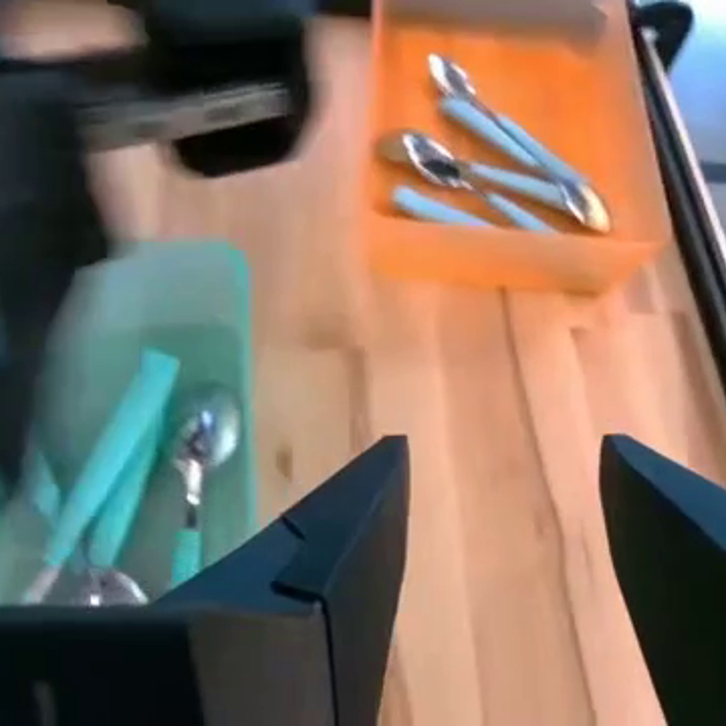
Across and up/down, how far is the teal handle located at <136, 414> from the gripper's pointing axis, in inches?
Left by 6.8 inches and down by 3.3 inches.

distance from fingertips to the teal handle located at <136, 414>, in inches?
Roughly 10.9 inches.

